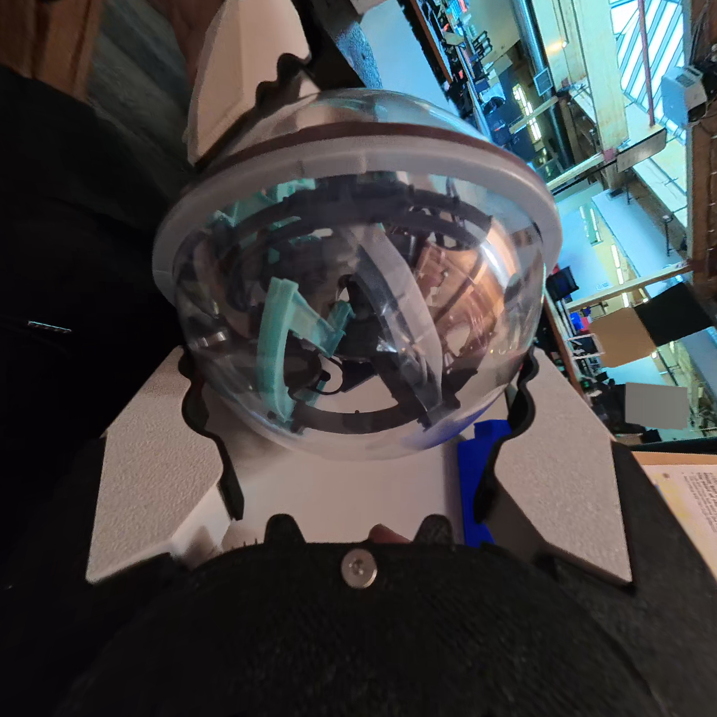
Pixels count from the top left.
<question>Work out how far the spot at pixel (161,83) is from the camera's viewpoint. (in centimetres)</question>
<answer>About 114.3 cm.</answer>
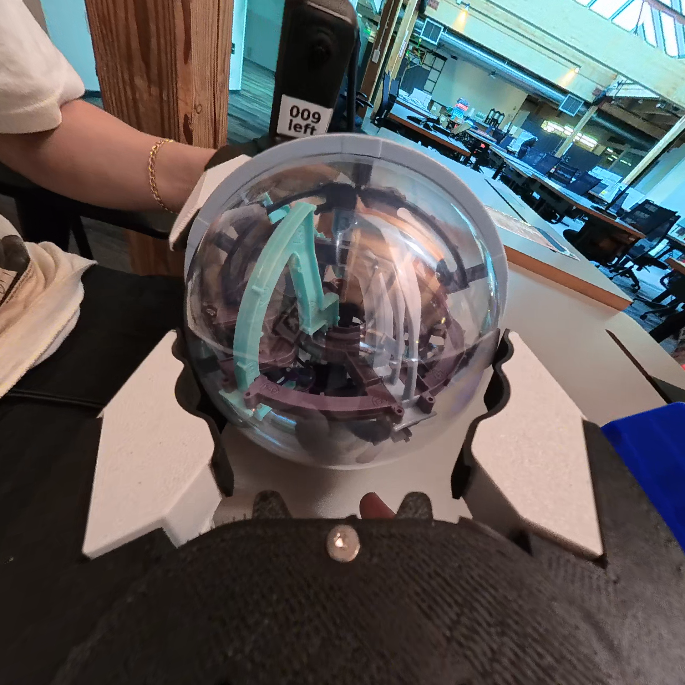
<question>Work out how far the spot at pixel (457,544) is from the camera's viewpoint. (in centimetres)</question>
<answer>About 4.9 cm.</answer>
